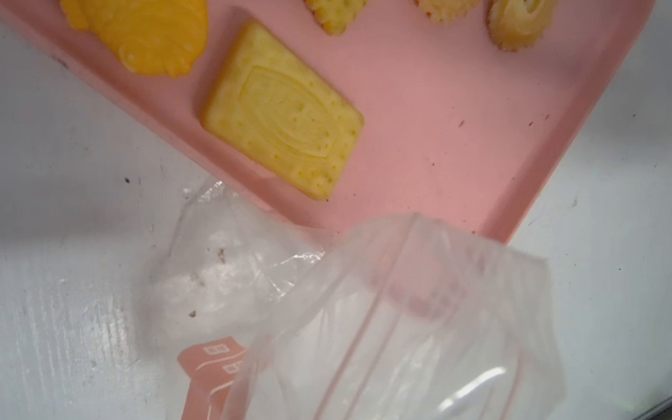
> How far off is the surface at x=527, y=251 from whoever took this picture (meters)? Round it.
Roughly 0.26 metres.
> What's the depth to the surface at x=105, y=158 (meters)? Round it.
About 0.12 metres from the camera.
> How far is the surface at x=634, y=275 located from the surface at x=105, y=158 (meters)? Round it.
I'd say 0.40 metres.
> depth check: the surface at x=10, y=244 vs the surface at x=634, y=275, which is farther
The surface at x=634, y=275 is farther.
> Taking 0.24 metres as the threshold, is the surface at x=117, y=215 beyond it from the camera?
no
> In this picture, how far from the camera is the surface at x=587, y=150 (meters)? Round it.
0.27 metres.
> How much distance separates the camera from the surface at x=25, y=188 (meters)? Round it.
The depth is 0.11 metres.
